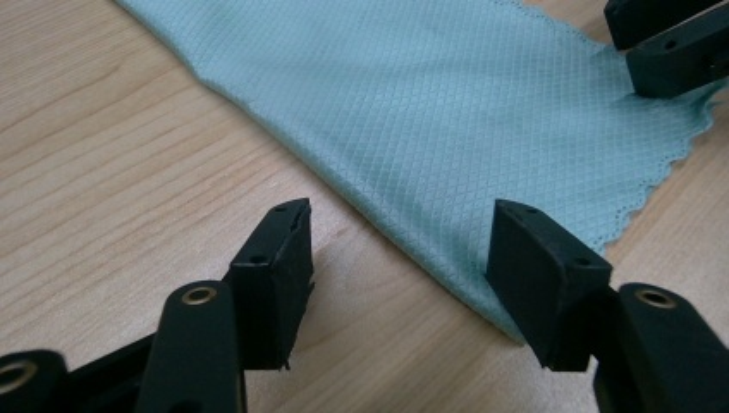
* **point <506, 141> z-depth:** 12.8 centimetres
* **true distance point <506, 141> to point <502, 47>:** 4.6 centimetres
* **point <117, 209> distance from viewpoint:** 11.9 centimetres
